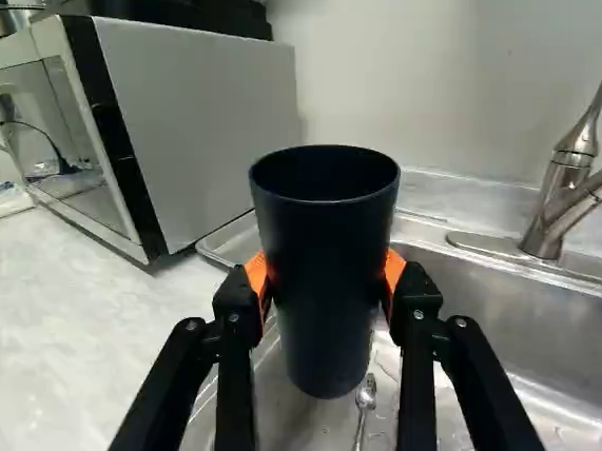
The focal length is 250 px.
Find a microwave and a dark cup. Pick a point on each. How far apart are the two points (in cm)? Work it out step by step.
Microwave: pixel (135, 123), depth ≈ 29.1 cm
Dark cup: pixel (329, 214), depth ≈ 9.9 cm
Offset across the image ≈ 24.5 cm
Depth offset = 29.1 - 9.9 = 19.2 cm
Straight-line distance = √(offset across the image² + depth offset²) = √(24.5² + 19.2²) = 31.1 cm
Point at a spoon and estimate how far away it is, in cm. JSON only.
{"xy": [367, 390], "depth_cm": 41.4}
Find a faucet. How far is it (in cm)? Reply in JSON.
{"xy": [570, 193], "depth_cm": 31.4}
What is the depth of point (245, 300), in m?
0.12
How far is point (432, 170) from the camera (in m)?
0.52
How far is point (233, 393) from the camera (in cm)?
9.1
